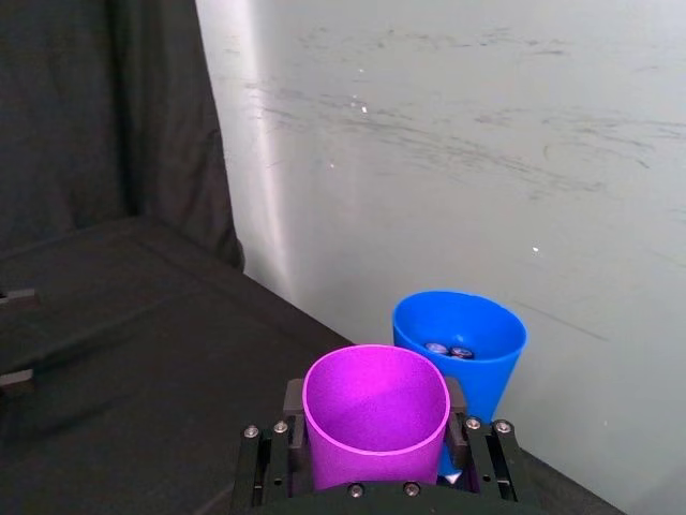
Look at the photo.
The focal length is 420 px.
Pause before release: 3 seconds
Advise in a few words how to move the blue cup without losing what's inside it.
Keep it upright and move slowly.
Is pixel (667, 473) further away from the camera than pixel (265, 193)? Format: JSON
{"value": false}
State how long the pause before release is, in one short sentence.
The pause before release is 3 seconds.
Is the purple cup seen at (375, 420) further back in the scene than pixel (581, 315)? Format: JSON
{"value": false}
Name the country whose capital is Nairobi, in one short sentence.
Nairobi is the capital of Kenya.
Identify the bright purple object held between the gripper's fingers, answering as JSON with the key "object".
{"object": "cup"}
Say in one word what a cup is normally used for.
Drinking
